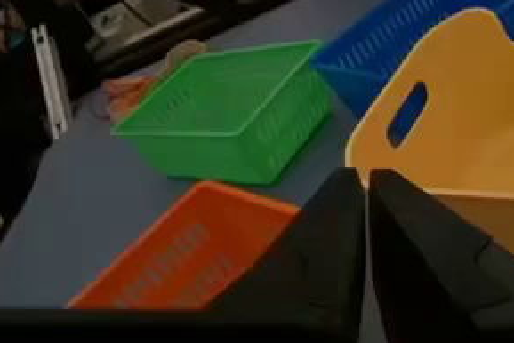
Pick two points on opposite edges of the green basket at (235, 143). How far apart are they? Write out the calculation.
Real size ≈ 17.3 cm
Edges: (113, 133), (330, 107)
Apparent size = √((330 - 113)² + (133 - 107)²) = 219 px
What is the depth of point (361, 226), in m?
0.082
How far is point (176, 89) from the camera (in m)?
0.507
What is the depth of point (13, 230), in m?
0.522
